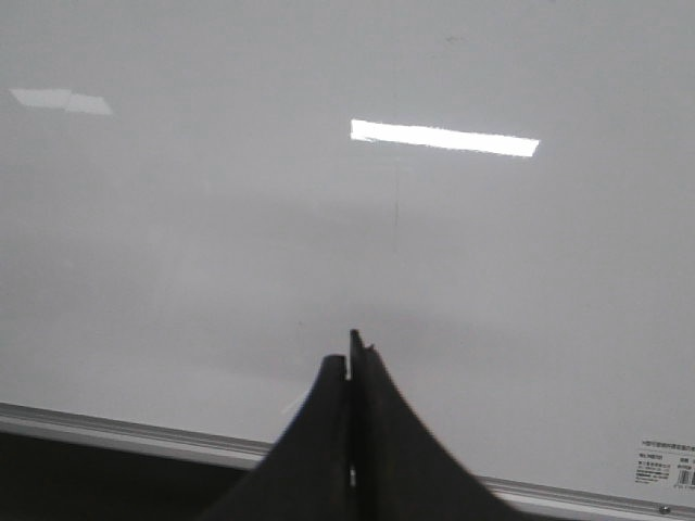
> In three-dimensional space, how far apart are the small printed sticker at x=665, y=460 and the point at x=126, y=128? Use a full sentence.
The actual distance between the small printed sticker at x=665, y=460 and the point at x=126, y=128 is close to 38.3 centimetres.
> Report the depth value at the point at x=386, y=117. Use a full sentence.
Relative to the camera, the point at x=386, y=117 sits at a depth of 30.5 centimetres.
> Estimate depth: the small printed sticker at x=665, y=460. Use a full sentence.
The estimated depth of the small printed sticker at x=665, y=460 from the camera is 33.0 centimetres.
